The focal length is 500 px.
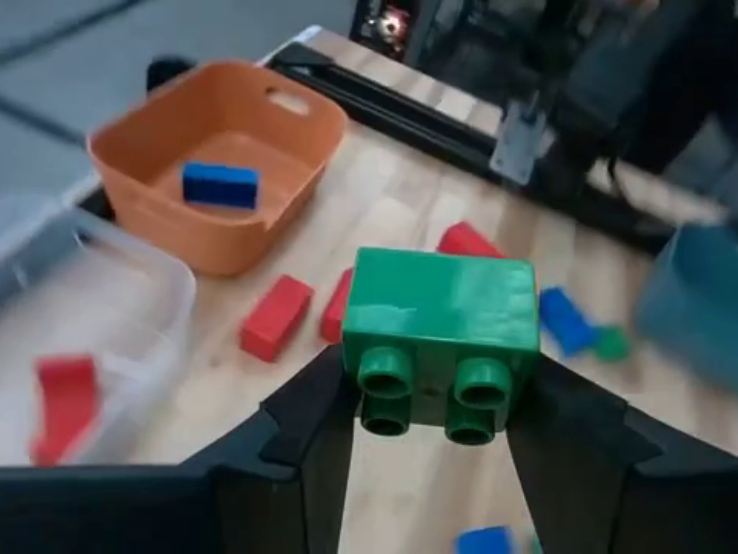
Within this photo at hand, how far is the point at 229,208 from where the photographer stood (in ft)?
1.510

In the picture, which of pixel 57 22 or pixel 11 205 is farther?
pixel 57 22

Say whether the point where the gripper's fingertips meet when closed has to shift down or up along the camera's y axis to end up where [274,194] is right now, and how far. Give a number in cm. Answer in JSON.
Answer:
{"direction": "up", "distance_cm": 10.0}

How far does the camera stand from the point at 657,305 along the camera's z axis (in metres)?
0.471

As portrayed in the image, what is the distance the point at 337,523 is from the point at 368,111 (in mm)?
578

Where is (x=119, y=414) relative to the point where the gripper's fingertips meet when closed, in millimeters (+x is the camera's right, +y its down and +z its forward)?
(-154, 58, 173)

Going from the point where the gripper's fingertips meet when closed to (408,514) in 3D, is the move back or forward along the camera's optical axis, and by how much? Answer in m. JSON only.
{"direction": "forward", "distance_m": 0.220}

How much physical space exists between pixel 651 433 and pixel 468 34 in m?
3.006

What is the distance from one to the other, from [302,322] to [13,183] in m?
1.489

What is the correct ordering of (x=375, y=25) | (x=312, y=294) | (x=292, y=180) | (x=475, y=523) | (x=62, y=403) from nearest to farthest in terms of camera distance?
(x=62, y=403) < (x=475, y=523) < (x=312, y=294) < (x=292, y=180) < (x=375, y=25)

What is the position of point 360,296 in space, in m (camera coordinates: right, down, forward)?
(-0.001, 0.003, 0.086)

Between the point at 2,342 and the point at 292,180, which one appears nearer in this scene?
the point at 2,342

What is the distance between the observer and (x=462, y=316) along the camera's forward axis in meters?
0.083

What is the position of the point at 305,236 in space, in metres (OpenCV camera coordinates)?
(-0.060, -0.038, 0.470)

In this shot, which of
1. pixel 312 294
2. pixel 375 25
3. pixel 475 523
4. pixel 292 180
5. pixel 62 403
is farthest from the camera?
pixel 375 25

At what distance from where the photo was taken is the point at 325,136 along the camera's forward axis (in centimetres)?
49.6

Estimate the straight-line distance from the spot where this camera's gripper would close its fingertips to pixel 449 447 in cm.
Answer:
28.4

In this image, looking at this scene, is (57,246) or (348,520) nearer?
(348,520)

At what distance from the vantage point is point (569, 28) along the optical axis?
2814mm

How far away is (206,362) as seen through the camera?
1.188ft

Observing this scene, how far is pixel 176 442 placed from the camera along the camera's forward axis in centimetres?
32.1

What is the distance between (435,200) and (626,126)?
0.679 feet

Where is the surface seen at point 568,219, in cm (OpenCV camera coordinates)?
(24.3, -7.0, 60.2)

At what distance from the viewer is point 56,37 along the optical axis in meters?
1.995

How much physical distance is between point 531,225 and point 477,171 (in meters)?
0.094

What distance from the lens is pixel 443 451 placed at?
36.4cm

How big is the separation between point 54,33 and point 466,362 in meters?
2.516
